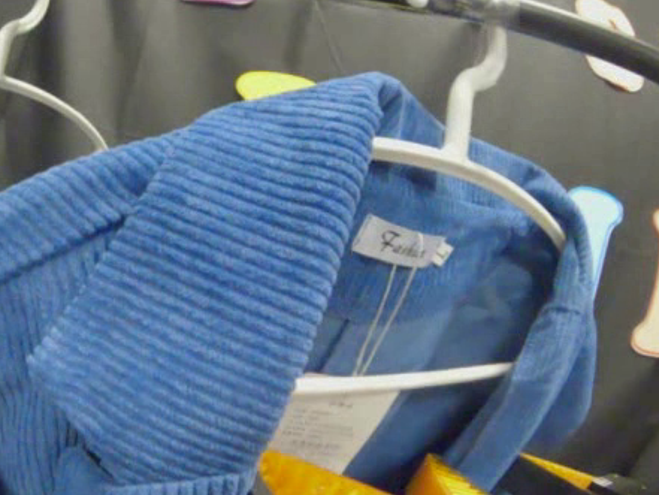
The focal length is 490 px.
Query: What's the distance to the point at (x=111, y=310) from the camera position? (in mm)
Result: 112 mm.
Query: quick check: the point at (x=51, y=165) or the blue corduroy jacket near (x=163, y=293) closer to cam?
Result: The blue corduroy jacket near (x=163, y=293).
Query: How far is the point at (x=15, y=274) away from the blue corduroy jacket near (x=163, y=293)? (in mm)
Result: 44 mm.
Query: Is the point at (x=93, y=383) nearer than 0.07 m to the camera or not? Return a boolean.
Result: False
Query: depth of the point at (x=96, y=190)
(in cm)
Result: 11.8 cm.
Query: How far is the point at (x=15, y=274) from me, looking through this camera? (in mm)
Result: 110 mm.
